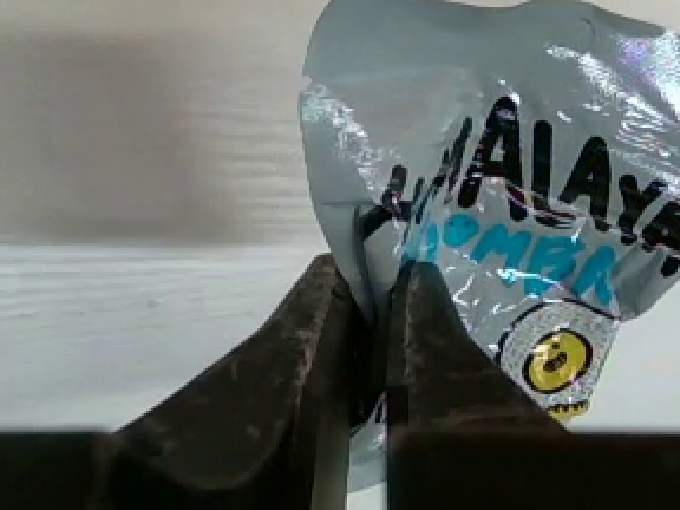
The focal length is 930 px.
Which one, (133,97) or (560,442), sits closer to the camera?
(560,442)

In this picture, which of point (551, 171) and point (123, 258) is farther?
point (123, 258)

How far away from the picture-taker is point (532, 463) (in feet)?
0.111

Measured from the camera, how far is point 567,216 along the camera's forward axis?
0.141m

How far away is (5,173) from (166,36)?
1.91 inches

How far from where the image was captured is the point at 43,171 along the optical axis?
0.719 feet

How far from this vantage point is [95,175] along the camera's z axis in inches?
8.87

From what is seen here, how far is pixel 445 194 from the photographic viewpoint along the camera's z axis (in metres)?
0.136

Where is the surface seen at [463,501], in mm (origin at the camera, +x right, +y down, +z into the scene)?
(4, 9, 33)

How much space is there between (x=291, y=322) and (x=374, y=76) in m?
0.040

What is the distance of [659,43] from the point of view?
13.6 centimetres

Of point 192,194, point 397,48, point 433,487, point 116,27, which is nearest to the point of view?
point 433,487

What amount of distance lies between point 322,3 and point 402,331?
0.152 meters

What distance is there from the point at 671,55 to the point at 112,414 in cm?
17.0

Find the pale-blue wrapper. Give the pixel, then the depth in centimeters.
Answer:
[548, 171], 13.8 centimeters

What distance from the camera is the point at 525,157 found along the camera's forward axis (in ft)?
0.448

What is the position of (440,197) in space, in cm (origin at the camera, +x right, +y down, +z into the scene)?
(1.5, -0.9, 13.6)

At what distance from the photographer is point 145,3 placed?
21.9 centimetres
